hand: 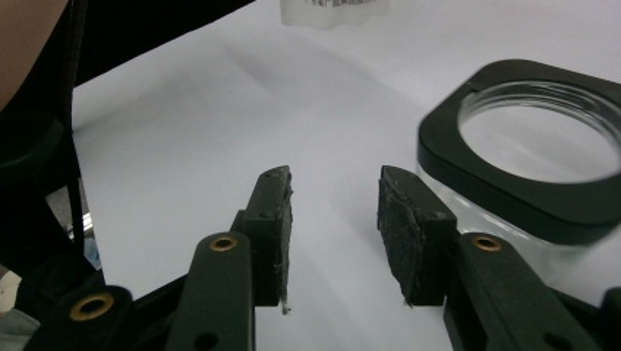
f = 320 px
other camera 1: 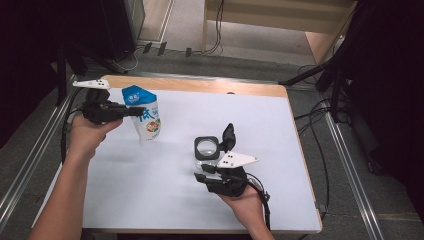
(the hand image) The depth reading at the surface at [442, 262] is 7.5 centimetres.
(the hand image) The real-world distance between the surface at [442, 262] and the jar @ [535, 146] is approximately 18.6 centimetres.
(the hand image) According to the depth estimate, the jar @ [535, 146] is 21.2 centimetres from the camera.
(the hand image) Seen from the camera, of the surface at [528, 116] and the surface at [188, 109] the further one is the surface at [188, 109].
